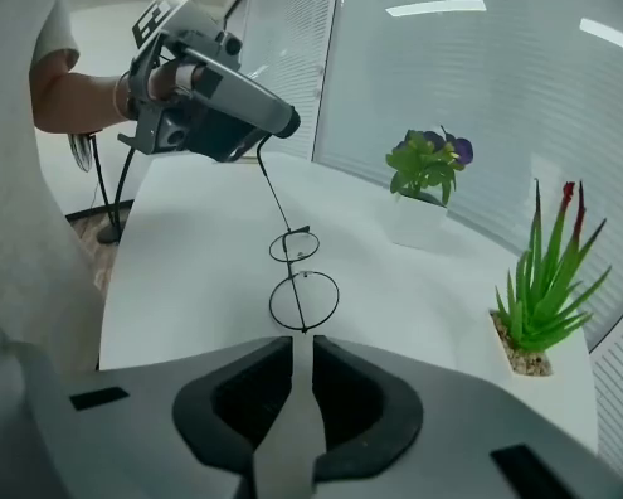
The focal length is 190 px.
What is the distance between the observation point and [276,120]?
0.115 metres

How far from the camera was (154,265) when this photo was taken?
5.95 inches

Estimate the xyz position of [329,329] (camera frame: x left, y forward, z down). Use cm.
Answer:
(-1.3, 13.3, 5.8)

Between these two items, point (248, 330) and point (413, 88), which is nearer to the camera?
point (248, 330)

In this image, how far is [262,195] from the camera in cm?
33.2

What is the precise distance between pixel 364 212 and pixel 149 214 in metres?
0.351

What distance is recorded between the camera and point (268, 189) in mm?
366

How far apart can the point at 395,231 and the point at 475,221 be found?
32.0 cm

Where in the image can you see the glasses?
[305, 300]

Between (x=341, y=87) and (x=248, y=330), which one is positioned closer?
(x=248, y=330)

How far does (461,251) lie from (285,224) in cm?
28.4

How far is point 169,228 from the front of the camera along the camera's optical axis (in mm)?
203

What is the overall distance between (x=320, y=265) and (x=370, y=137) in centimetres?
53.3

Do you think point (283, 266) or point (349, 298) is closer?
point (349, 298)

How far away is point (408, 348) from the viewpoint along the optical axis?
12.6 cm

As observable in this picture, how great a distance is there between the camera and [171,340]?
0.102 meters

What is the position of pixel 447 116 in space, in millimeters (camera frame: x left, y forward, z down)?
(-333, 348, -316)

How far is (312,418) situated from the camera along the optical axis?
8.3cm
